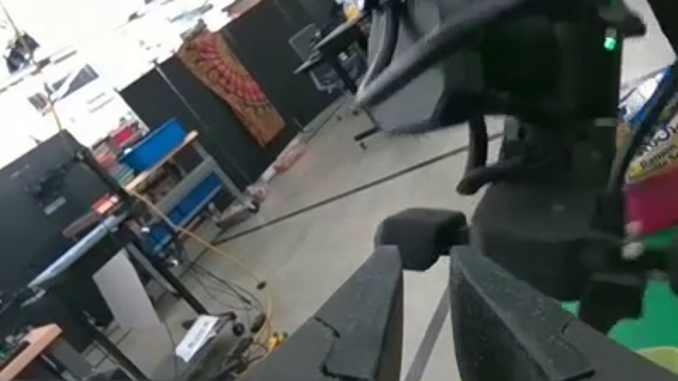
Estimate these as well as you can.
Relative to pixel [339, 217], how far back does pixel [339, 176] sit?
0.81 meters
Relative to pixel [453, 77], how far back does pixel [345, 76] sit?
4.49 meters
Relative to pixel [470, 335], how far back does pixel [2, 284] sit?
2.72 meters
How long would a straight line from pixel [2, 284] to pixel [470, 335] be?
3.21 meters
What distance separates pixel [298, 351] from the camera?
0.07 meters
